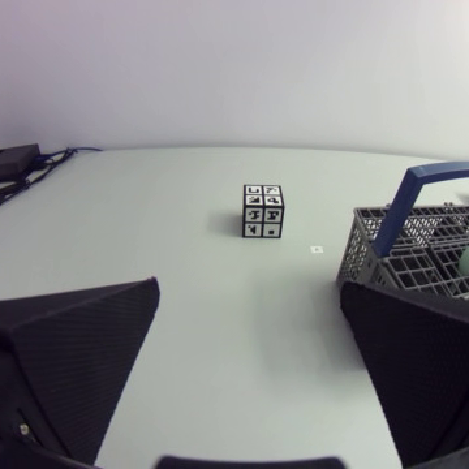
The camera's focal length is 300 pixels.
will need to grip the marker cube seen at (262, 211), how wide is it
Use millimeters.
61
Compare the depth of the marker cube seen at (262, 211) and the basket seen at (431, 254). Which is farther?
marker cube
